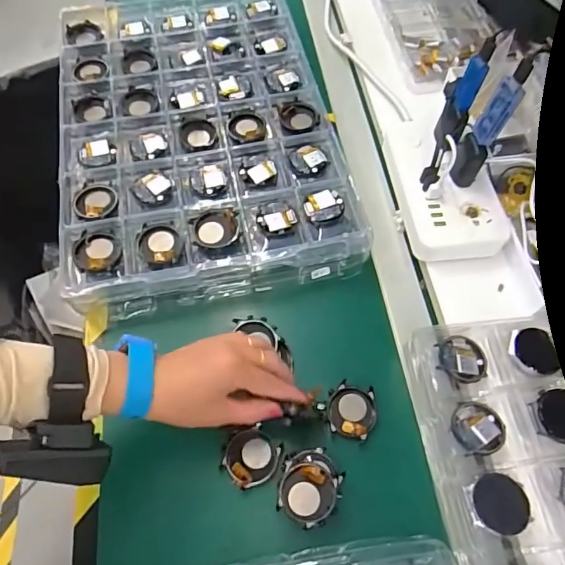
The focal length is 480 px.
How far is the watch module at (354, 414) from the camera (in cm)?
42.7
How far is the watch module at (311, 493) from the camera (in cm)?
38.8
